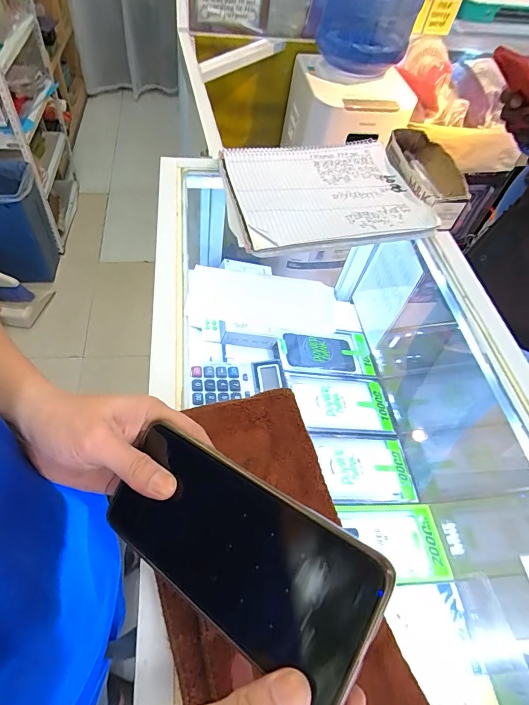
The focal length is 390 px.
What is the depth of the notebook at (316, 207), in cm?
53.2
